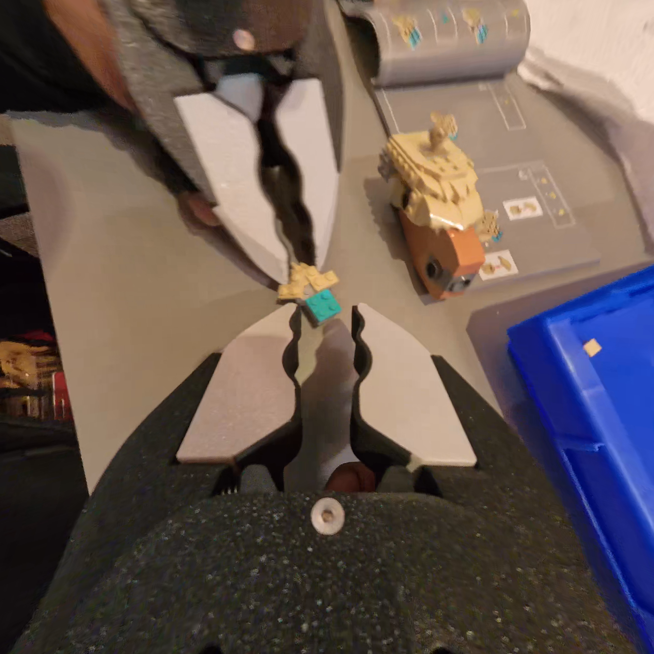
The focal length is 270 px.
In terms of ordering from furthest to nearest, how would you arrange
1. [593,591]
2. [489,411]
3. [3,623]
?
1. [3,623]
2. [489,411]
3. [593,591]

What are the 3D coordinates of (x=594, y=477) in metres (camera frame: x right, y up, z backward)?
(0.128, -0.072, -0.131)

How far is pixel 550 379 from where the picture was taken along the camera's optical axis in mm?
140

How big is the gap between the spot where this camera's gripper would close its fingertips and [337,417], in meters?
0.067

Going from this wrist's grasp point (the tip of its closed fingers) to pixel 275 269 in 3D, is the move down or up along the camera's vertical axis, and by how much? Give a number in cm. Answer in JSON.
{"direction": "up", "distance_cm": 2.3}

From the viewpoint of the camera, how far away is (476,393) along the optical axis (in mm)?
81

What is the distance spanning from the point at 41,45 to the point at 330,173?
0.598ft

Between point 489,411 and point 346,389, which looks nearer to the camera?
point 489,411

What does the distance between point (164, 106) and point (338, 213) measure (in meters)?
0.118

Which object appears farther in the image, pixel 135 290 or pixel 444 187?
pixel 135 290

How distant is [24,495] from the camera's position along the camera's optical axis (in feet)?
0.482

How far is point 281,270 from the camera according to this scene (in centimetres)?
15.5

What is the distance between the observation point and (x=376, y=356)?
0.094 metres

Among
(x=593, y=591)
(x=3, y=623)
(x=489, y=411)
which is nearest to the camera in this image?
(x=593, y=591)

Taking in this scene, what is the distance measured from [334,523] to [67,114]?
0.313 m

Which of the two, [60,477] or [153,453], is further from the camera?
[60,477]

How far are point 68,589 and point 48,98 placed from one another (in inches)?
11.15

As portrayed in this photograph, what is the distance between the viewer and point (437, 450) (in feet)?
0.214

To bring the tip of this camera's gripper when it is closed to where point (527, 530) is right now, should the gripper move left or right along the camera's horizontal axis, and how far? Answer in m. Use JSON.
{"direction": "right", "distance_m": 0.038}

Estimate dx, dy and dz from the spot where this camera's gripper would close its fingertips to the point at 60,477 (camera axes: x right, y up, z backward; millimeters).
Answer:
(-157, -98, -18)

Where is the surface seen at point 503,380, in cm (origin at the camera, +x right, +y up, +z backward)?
(11.6, -3.5, -18.0)

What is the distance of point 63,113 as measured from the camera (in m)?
0.202

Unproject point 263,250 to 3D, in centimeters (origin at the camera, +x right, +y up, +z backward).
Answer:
(-3.3, 4.0, -14.5)

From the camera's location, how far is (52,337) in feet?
0.687

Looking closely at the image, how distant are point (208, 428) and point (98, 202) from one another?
200mm

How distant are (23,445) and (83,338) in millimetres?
67

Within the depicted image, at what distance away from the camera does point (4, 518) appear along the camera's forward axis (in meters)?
0.139
